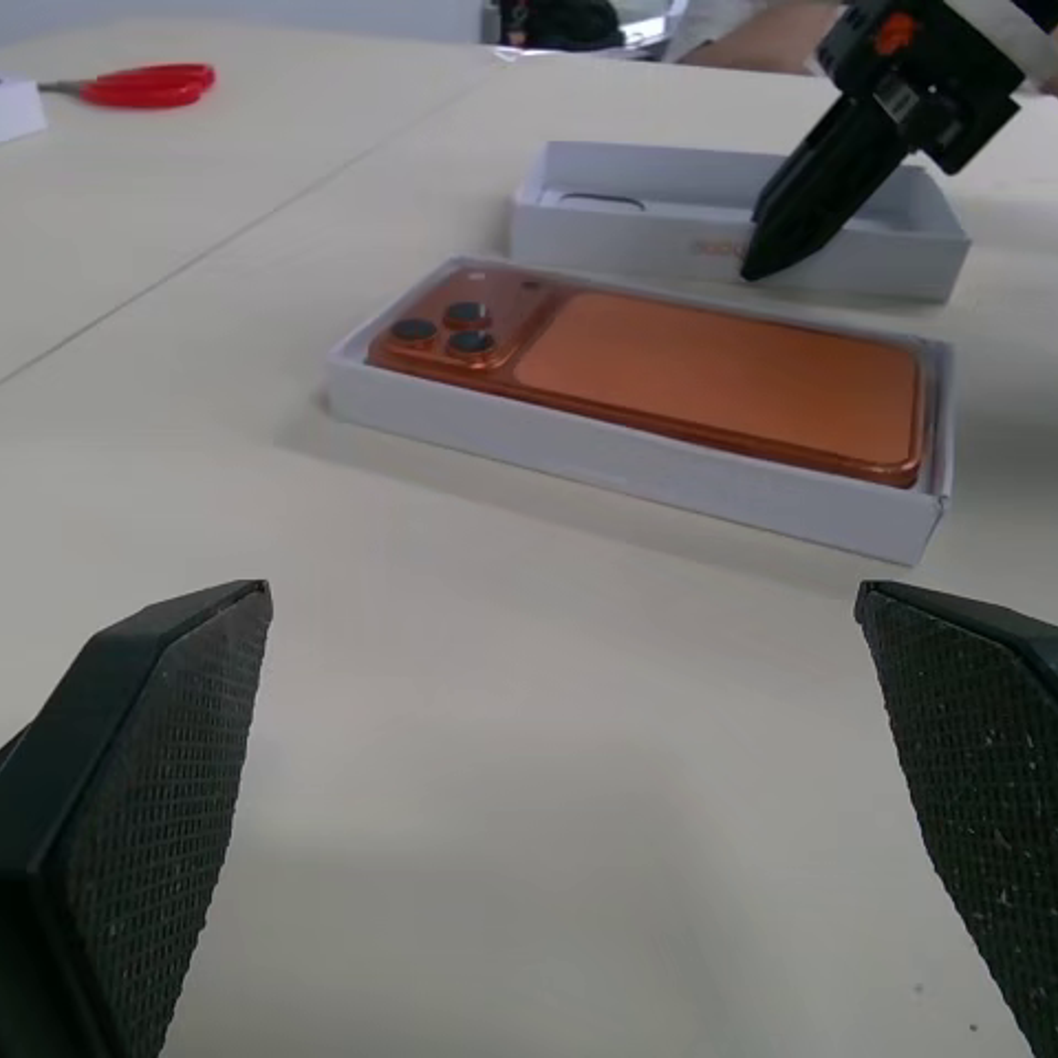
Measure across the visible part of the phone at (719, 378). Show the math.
True size ~ 15.6 cm
Endpoints: (401, 313), (926, 421)
Size in the image = sqrt((926 - 401)**2 + (421 - 313)**2) = 536 px
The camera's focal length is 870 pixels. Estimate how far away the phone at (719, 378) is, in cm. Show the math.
Depth = focal length * true size / size in the image = 870 * 15.6 / 536 = 25.3 cm
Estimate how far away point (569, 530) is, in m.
0.229
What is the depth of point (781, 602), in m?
0.208
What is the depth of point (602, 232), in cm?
35.9
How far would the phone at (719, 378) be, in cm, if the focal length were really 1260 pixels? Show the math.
Depth = focal length * true size / size in the image = 1260 * 15.6 / 536 = 36.7 cm
